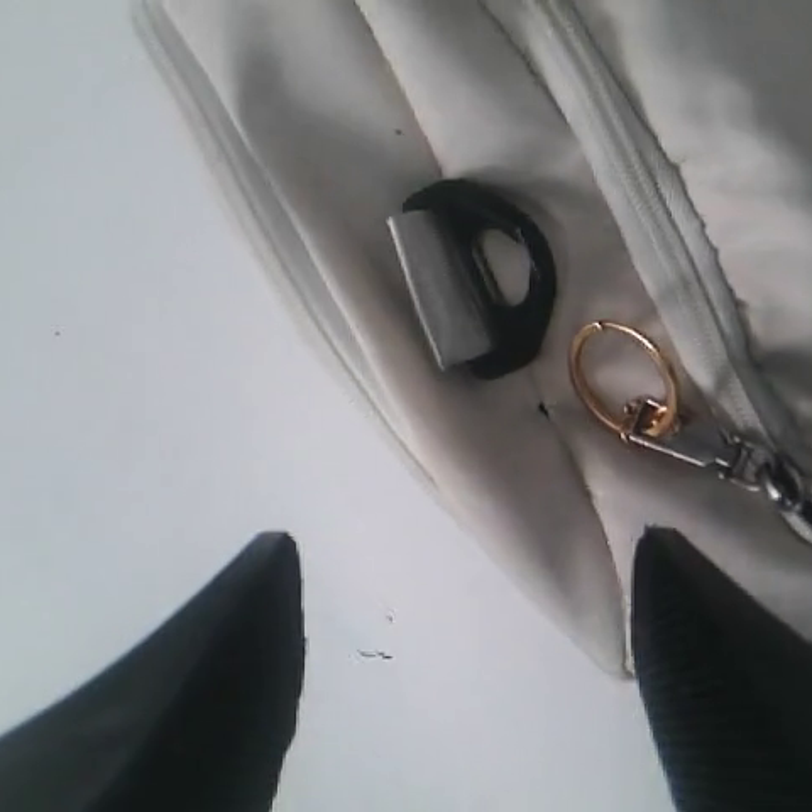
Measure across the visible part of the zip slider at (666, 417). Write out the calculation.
Physical span ≈ 4.9 cm
Opposite edges: (576, 338), (749, 490)
Apparent span = √((749 − 576)² + (490 − 338)²) = 230 px
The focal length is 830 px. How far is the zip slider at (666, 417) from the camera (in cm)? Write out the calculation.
Distance from the camera = focal length × physical span / apparent span = 830 × 4.9 / 230 = 17.7 cm
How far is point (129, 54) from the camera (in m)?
0.397
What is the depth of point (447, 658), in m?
0.353
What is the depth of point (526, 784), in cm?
34.2
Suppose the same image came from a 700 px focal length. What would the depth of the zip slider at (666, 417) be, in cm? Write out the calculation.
Distance from the camera = focal length × physical span / apparent span = 700 × 4.9 / 230 = 14.9 cm
